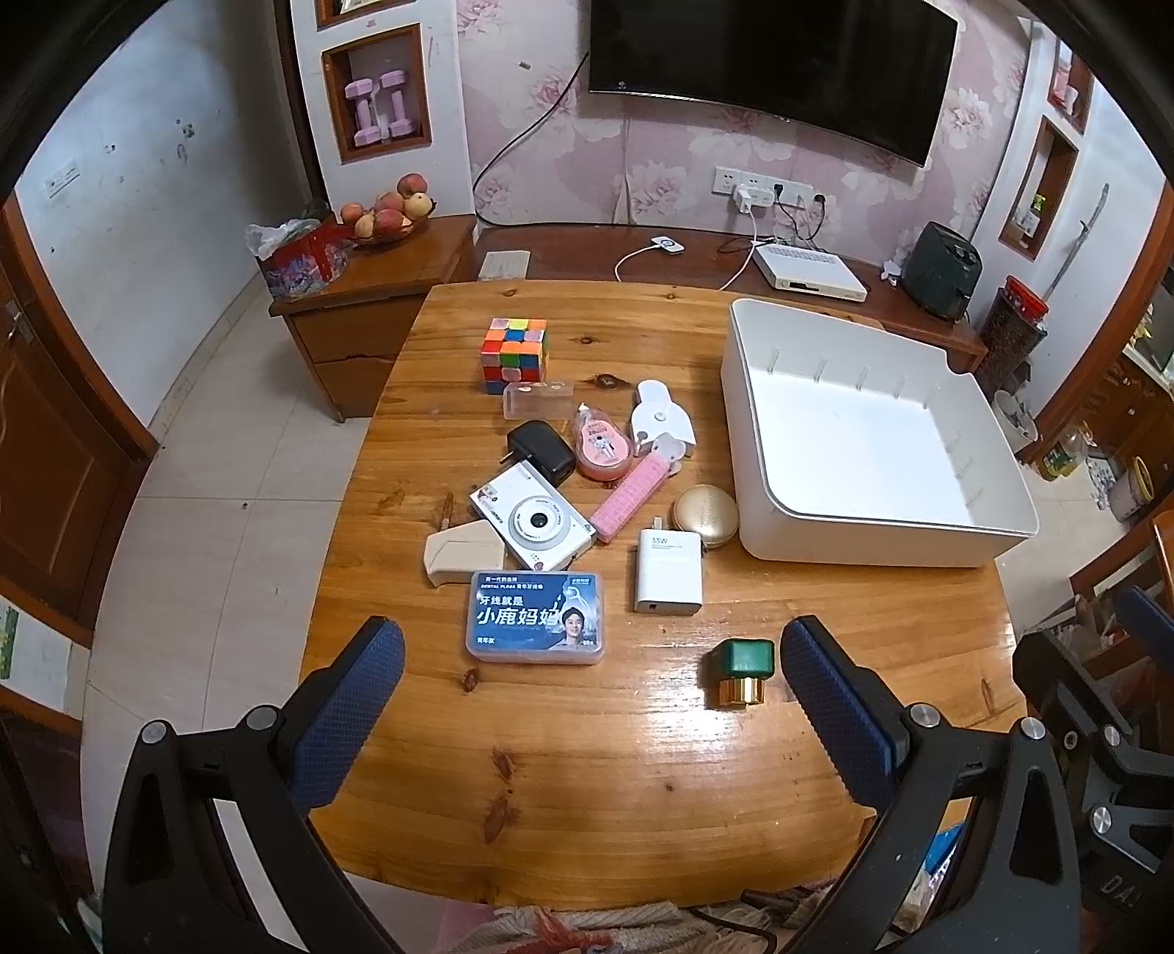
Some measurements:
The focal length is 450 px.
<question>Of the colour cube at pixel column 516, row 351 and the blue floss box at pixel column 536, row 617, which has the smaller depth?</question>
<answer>Closer: the blue floss box</answer>
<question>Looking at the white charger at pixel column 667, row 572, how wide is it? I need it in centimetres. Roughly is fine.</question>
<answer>Looks like 5 cm.</answer>
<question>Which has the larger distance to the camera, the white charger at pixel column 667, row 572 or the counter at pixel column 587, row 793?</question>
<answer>The white charger is the farther one.</answer>
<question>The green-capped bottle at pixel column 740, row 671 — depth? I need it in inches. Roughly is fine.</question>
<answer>The depth is 10 in.</answer>
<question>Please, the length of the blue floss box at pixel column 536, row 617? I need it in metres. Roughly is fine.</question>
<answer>I make the blue floss box at pixel column 536, row 617 about 0.09 m.</answer>
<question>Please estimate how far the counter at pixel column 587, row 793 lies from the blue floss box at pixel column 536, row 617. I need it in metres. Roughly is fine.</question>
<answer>approx 0.12 m</answer>
